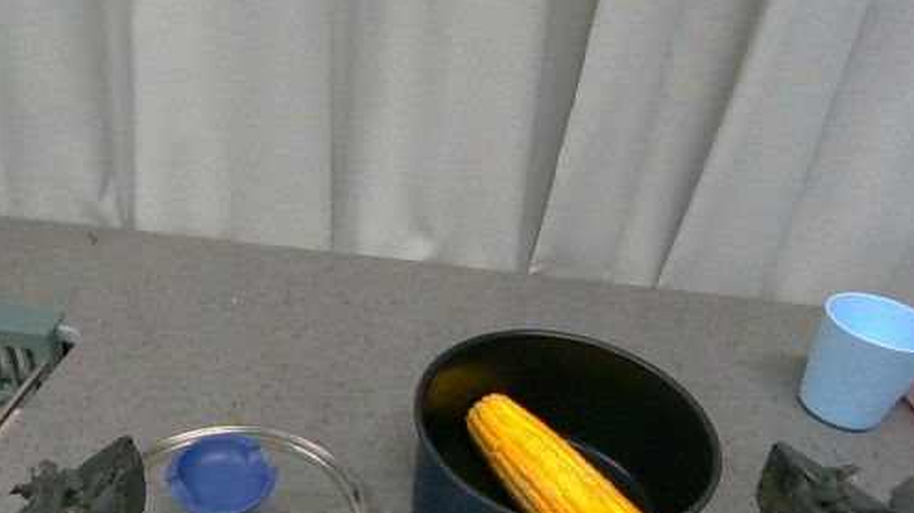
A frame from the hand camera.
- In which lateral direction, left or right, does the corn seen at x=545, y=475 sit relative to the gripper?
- Right.
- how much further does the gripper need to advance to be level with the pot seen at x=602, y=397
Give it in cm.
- 31.4 cm.
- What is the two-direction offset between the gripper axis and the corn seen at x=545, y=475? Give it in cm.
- Right 8.2 cm, then down 20.4 cm.
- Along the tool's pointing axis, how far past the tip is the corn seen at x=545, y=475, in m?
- 0.231 m.
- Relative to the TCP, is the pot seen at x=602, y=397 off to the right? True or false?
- True.
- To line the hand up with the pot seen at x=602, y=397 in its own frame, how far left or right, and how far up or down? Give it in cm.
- Right 13.7 cm, then down 21.0 cm.
